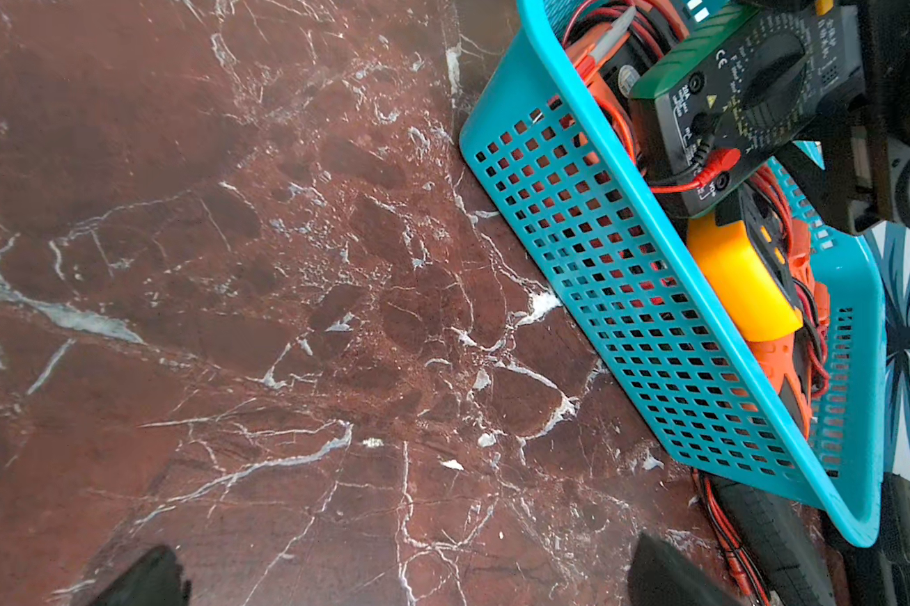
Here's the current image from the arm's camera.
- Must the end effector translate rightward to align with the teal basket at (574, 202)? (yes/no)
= Yes.
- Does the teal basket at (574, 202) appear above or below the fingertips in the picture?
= Above.
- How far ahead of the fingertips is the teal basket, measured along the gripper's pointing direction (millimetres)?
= 189
